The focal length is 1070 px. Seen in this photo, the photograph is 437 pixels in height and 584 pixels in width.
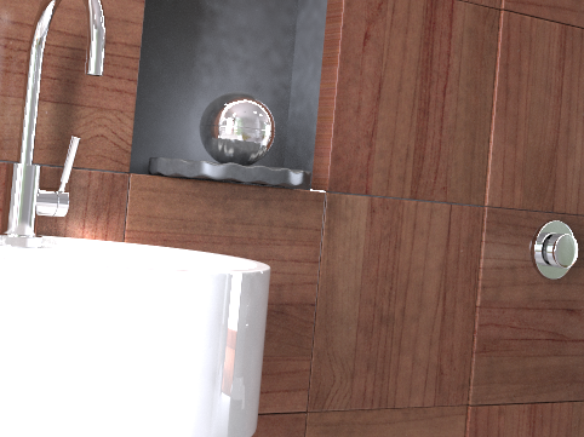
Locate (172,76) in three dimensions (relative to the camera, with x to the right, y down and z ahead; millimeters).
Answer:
(-171, -203, 1527)

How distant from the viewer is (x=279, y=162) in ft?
5.39

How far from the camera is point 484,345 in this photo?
1748 millimetres

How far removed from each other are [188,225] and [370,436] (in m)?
0.45

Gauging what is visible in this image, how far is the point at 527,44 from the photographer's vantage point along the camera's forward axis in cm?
176

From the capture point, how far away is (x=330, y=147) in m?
1.55

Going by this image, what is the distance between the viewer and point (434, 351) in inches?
66.7

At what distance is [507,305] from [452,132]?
305 millimetres

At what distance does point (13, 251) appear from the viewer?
3.95 feet

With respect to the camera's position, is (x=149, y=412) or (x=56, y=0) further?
(x=56, y=0)

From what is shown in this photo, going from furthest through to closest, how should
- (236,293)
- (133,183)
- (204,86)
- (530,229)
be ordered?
(530,229) → (204,86) → (133,183) → (236,293)

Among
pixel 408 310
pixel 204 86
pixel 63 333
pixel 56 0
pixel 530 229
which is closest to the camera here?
pixel 63 333

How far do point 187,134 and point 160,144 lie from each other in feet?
0.15

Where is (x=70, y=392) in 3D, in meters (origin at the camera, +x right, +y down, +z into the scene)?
(-0.19, 0.15, 0.91)

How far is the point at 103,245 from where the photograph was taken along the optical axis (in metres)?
1.30

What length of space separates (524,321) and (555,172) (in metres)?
0.25

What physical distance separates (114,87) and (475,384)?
2.55 ft

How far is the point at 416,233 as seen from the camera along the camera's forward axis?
1.66 metres

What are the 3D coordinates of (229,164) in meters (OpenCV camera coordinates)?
(-0.08, -0.07, 1.35)

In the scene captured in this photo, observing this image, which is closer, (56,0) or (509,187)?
(56,0)

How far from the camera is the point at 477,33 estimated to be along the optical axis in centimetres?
170

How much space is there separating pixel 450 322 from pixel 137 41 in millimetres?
685

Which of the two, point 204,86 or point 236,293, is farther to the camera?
point 204,86
